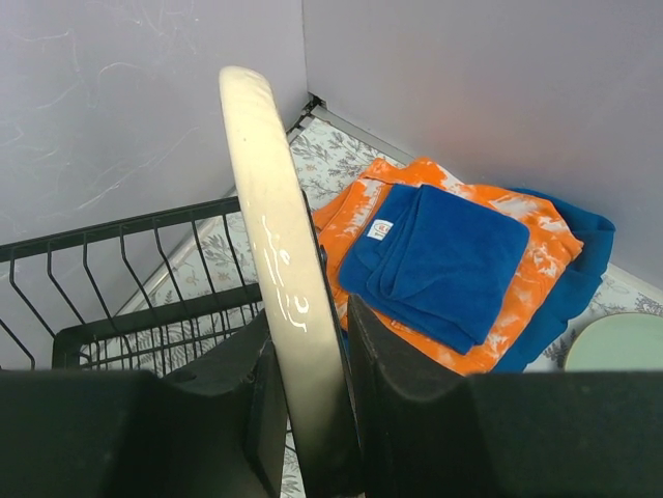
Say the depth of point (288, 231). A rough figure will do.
Roughly 10 centimetres from the viewpoint.

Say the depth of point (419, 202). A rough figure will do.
Roughly 46 centimetres from the viewpoint.

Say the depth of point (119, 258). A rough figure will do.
Roughly 49 centimetres from the viewpoint.

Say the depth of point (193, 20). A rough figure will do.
Roughly 39 centimetres from the viewpoint.

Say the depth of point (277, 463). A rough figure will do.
Roughly 11 centimetres from the viewpoint.

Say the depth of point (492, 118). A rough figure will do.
Roughly 49 centimetres from the viewpoint.

